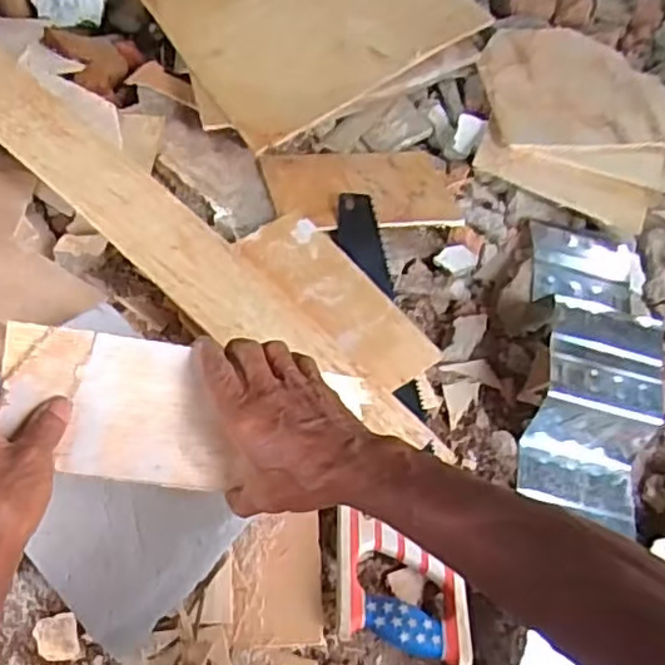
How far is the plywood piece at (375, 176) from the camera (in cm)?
88.6
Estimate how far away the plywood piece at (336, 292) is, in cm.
77.2
